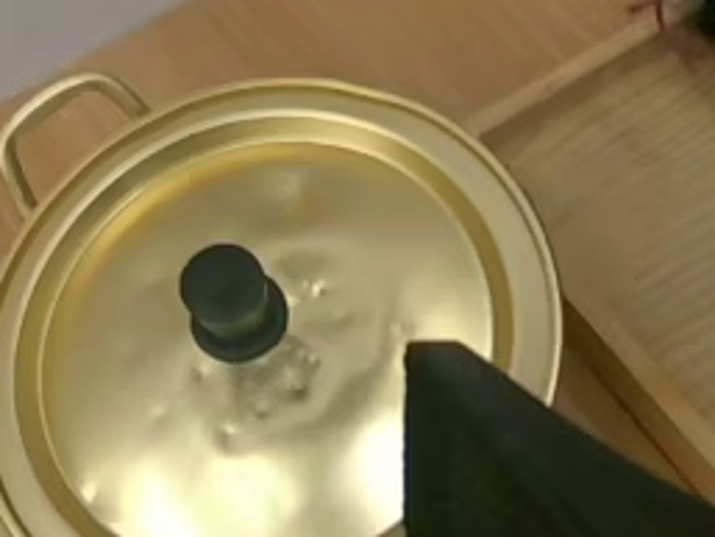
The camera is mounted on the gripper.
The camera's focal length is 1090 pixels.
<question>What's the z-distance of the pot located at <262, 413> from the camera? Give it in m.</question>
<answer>0.296 metres</answer>
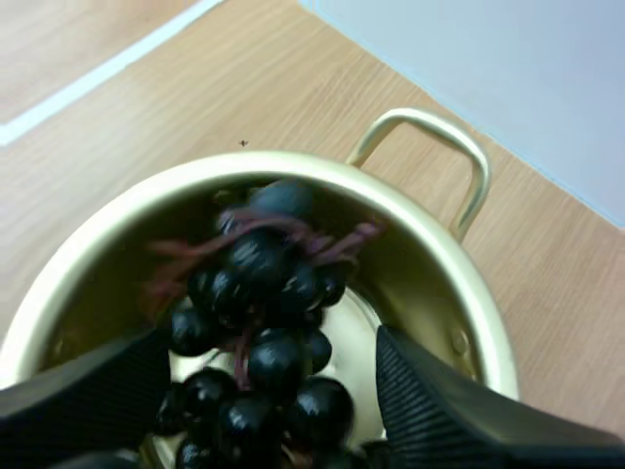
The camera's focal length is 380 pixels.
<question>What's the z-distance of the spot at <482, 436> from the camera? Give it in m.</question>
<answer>0.055 metres</answer>
